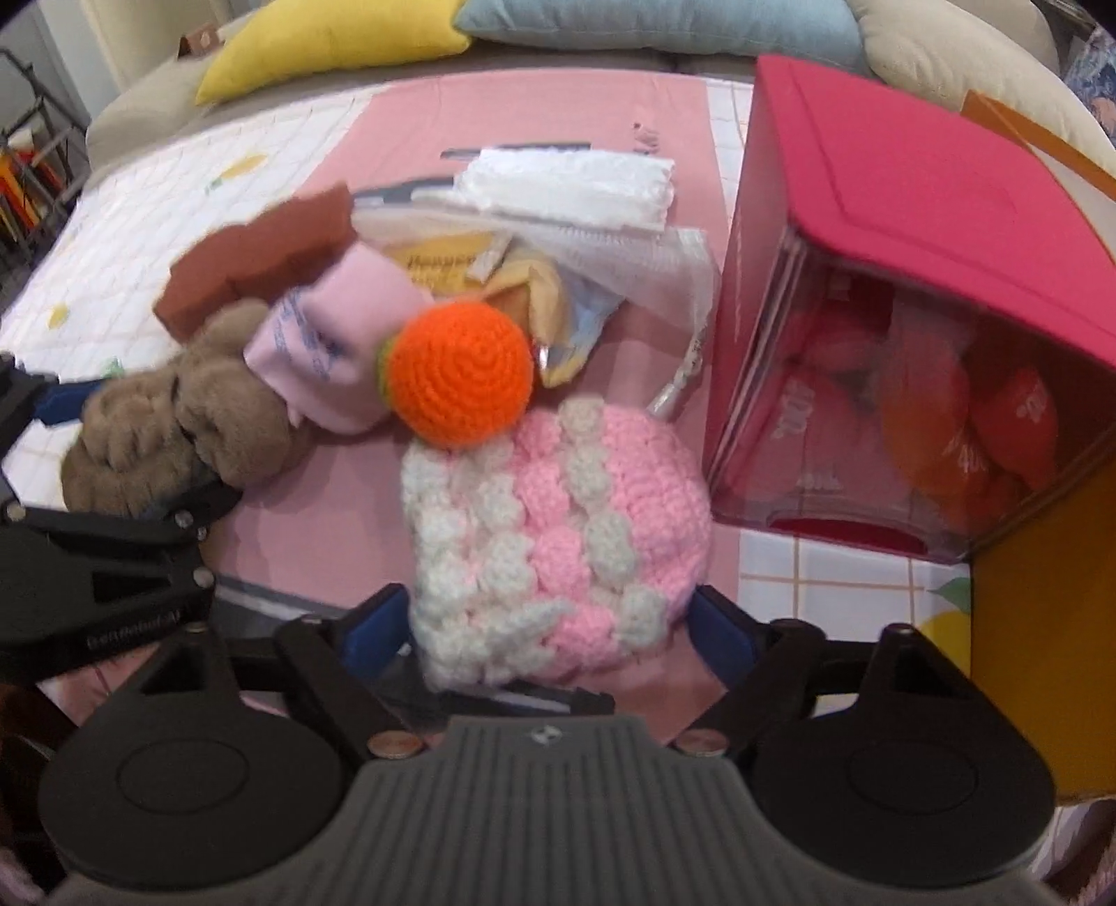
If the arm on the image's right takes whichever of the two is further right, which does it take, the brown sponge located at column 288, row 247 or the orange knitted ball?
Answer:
The orange knitted ball
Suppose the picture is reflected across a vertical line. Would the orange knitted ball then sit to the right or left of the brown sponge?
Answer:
Left
